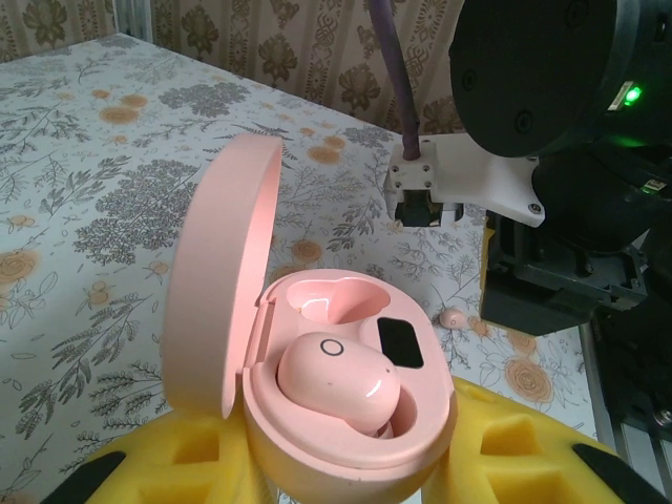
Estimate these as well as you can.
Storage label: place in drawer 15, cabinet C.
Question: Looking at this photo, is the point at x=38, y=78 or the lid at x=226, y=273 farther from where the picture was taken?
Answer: The point at x=38, y=78

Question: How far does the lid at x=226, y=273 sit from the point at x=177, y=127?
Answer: About 18.8 inches

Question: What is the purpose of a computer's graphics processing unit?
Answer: A graphics processing unit performs many calculations in parallel, chiefly to render images and video.

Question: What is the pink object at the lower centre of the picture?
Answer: It is an open charging case for wireless earbuds.

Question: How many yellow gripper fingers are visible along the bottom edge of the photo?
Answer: Two yellow fingers.

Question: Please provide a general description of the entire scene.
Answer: A yellow gripper holds an open pink earbud case, with one earbud lying in it, above a surface covered in a floral pattern. Black robotic equipment with a lit green indicator occupies the right side. Patterned wallpaper is visible in the background.

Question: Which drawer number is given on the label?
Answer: The label specifies drawer 15.

